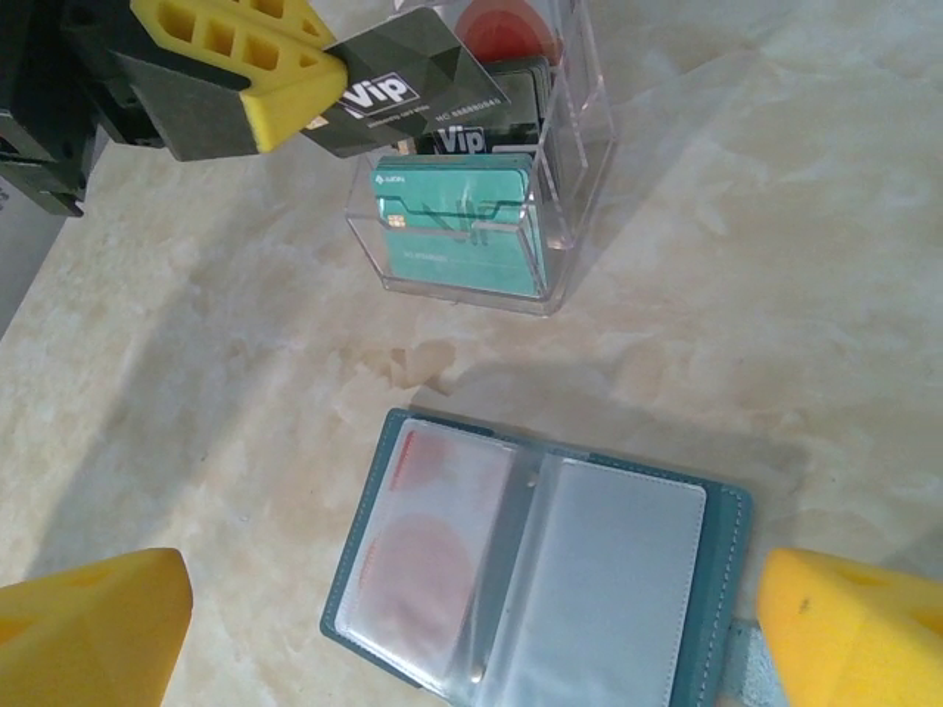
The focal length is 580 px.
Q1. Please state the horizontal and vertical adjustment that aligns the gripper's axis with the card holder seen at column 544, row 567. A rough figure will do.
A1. 26 mm right, 87 mm down

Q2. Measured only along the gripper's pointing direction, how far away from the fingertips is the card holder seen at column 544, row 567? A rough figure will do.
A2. 87 mm

